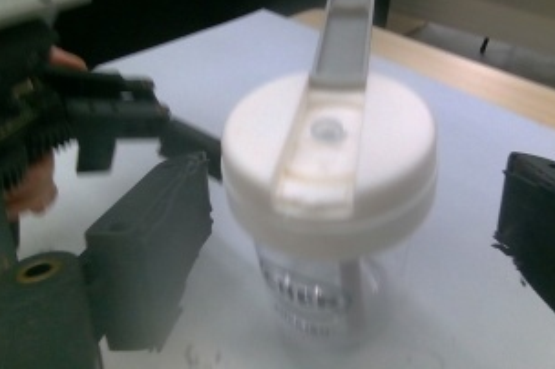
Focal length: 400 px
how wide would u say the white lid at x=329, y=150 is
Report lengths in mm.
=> 71
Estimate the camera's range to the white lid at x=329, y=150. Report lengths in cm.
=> 13.2
